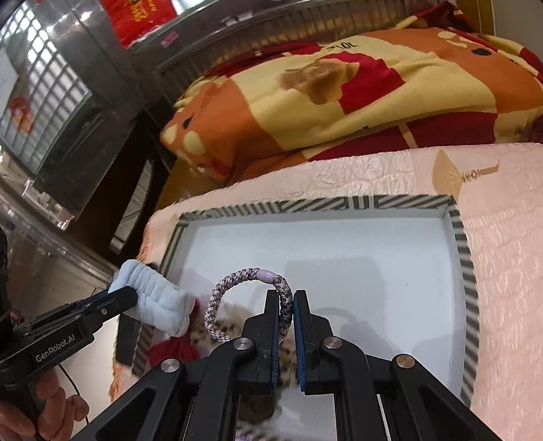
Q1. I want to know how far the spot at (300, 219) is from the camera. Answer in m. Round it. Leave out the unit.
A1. 0.26

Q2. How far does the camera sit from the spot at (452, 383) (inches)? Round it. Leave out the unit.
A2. 4

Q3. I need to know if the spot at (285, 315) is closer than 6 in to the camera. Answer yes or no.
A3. Yes.

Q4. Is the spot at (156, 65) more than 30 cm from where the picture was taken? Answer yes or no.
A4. Yes.

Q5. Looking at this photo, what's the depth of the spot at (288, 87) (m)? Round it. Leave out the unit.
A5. 0.25

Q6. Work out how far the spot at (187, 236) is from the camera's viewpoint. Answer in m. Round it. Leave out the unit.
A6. 0.31

